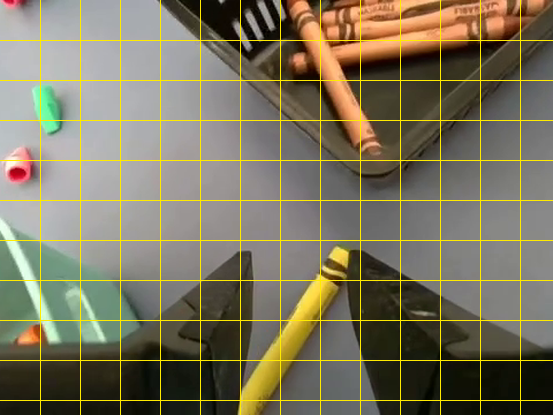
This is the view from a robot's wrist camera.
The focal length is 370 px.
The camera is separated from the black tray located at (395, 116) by 14 centimeters.
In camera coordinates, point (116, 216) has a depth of 17 centimeters.
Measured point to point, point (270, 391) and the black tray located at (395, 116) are 11 centimeters apart.
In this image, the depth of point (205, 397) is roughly 5 centimeters.
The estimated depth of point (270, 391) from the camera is 12 centimeters.
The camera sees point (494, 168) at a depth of 13 centimeters.
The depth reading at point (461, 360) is 6 centimeters.
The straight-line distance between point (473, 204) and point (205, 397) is 11 centimeters.
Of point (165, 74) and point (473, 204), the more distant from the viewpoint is point (165, 74).
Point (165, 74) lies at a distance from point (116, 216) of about 8 centimeters.
